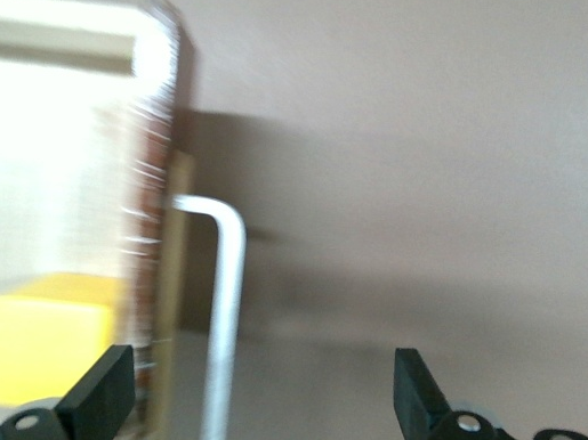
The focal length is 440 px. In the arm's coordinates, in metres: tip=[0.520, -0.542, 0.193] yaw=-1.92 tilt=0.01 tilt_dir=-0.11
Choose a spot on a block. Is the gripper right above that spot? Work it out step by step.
Block: pixel (45, 343)
Spot straight below the gripper: (281, 247)
Error right in the picture ≈ -0.102 m
Error up in the picture ≈ -0.007 m
Picture right, in the arm's axes = (cos(yaw), sin(yaw)) = (cos(-1.92), sin(-1.92)) = (-0.342, -0.940)
Picture up, in the arm's axes = (-sin(yaw), cos(yaw)) = (0.940, -0.342)
Move = error right × picture right + error up × picture up = -0.102 × (-0.342, -0.940) + (-0.007) × (0.940, -0.342) = (0.028, 0.098) m
Goal = tip + move = (0.520, -0.542) + (0.028, 0.098) = (0.548, -0.444) m
Length of the move = √(0.028² + 0.098²) = 0.102 m
Lined up (within 0.02 m)? 0.102 ≥ 0.02, so no
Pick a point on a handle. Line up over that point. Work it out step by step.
Handle: pixel (225, 323)
Spot straight below the gripper: (281, 247)
Error right in the picture ≈ -0.027 m
Error up in the picture ≈ -0.015 m
Picture right, in the arm's axes = (cos(yaw), sin(yaw)) = (cos(-1.92), sin(-1.92)) = (-0.342, -0.940)
Picture up, in the arm's axes = (-sin(yaw), cos(yaw)) = (0.940, -0.342)
Move = error right × picture right + error up × picture up = -0.027 × (-0.342, -0.940) + (-0.015) × (0.940, -0.342) = (-0.005, 0.031) m
Goal = tip + move = (0.520, -0.542) + (-0.005, 0.031) = (0.515, -0.511) m
Length of the move = √((-0.005)² + 0.031²) = 0.031 m
Lined up before moving (within 0.02 m)? 0.031 ≥ 0.02, so no
